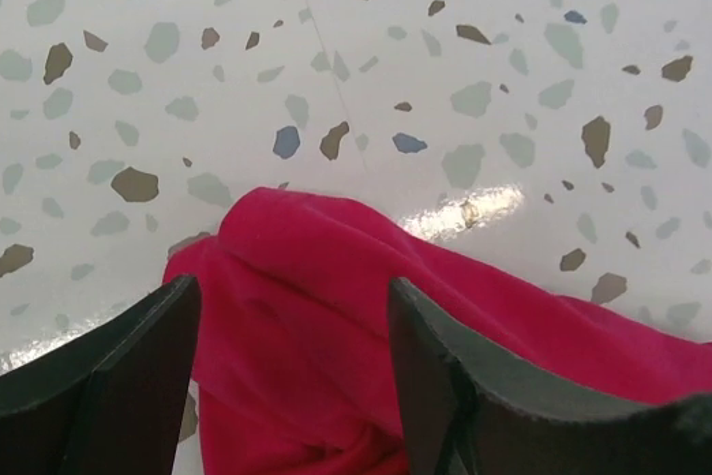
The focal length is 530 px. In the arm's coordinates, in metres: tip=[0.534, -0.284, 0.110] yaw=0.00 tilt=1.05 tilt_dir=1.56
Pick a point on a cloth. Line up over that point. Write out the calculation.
Cloth: pixel (302, 444)
Where the gripper would land: (293, 293)
Gap right in the picture ≈ 0.004 m
Gap up in the picture ≈ -0.058 m
Picture right, in the arm's axes = (cos(yaw), sin(yaw)) = (cos(0.00), sin(0.00)) = (1.000, 0.000)
Picture up, in the arm's axes = (-sin(yaw), cos(yaw)) = (0.000, 1.000)
Move = gap right × picture right + gap up × picture up = 0.004 × (1.000, 0.000) + (-0.058) × (0.000, 1.000) = (0.004, -0.058) m
Target = tip + move = (0.534, -0.284) + (0.004, -0.058) = (0.538, -0.342) m
Distance to move = √(0.004² + (-0.058)²) = 0.058 m
Lined up to begin with (within 0.02 m)? 0.058 ≥ 0.02, so no
